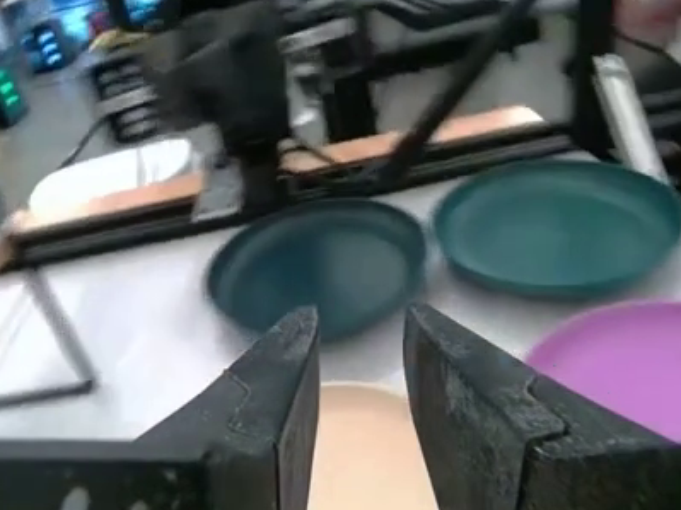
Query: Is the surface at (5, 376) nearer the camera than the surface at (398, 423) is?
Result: no
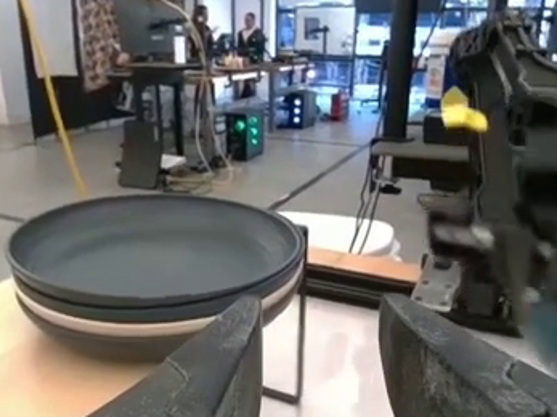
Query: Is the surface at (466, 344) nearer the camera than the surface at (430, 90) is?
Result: yes
